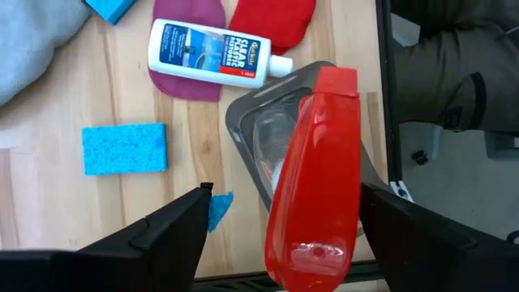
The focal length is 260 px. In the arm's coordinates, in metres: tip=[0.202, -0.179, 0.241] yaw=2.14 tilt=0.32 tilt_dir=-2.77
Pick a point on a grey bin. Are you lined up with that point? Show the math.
Grey bin: pixel (242, 122)
Going straight down, the gripper lands at: (286, 194)
Error right in the picture ≈ -0.021 m
Error up in the picture ≈ 0.048 m
Picture right, in the arm's axes = (cos(yaw), sin(yaw)) = (cos(2.14), sin(2.14)) = (-0.539, 0.842)
Picture up, in the arm's axes = (-sin(yaw), cos(yaw)) = (-0.842, -0.539)
Move = error right × picture right + error up × picture up = -0.021 × (-0.539, 0.842) + 0.048 × (-0.842, -0.539) = (-0.029, -0.044) m
New position = tip + move = (0.202, -0.179) + (-0.029, -0.044) = (0.173, -0.223) m
Length of the move = √((-0.029)² + (-0.044)²) = 0.053 m
Lined up (within 0.02 m)? 0.053 ≥ 0.02, so no
